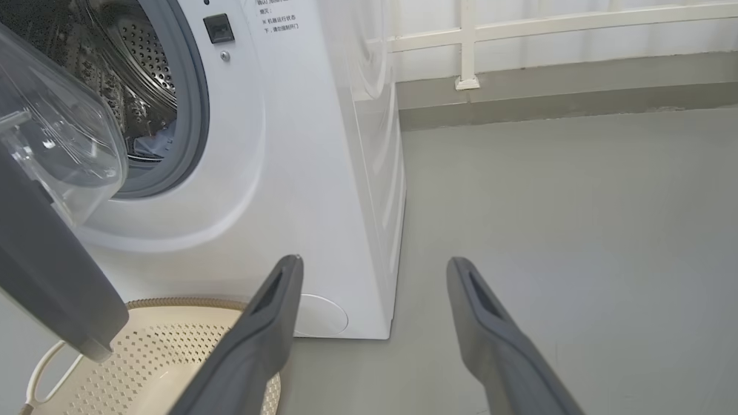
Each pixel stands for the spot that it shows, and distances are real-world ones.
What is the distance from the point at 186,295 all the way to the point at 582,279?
598 mm

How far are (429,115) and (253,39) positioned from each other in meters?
0.764

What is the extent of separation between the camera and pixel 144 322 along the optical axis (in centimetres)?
51.8

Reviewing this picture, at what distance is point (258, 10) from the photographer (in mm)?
271

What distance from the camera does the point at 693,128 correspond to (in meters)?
0.853

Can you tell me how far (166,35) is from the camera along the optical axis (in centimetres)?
30.5

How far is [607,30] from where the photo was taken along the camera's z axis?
98.0 cm

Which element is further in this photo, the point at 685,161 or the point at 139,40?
the point at 685,161

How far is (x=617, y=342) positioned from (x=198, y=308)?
566 millimetres

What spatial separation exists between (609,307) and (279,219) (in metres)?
0.477

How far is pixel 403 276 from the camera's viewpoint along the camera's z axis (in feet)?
2.060

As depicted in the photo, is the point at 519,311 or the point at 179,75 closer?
the point at 179,75

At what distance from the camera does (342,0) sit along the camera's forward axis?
325 millimetres

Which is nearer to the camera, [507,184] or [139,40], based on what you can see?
[139,40]

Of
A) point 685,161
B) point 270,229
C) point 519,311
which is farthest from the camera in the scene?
point 685,161

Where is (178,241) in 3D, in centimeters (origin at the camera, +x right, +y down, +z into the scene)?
(-24.6, 4.4, 45.9)

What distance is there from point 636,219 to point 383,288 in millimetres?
497

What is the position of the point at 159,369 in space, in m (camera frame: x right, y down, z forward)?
(-0.329, 0.255, 0.553)

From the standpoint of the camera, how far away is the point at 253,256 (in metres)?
0.441

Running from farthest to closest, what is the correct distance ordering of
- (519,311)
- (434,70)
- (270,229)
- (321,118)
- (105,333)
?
(434,70) > (519,311) > (270,229) > (321,118) > (105,333)

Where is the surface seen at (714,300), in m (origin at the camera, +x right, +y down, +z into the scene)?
(0.482, 0.130, 0.490)

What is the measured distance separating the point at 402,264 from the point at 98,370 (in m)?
0.483

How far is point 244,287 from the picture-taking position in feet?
1.579
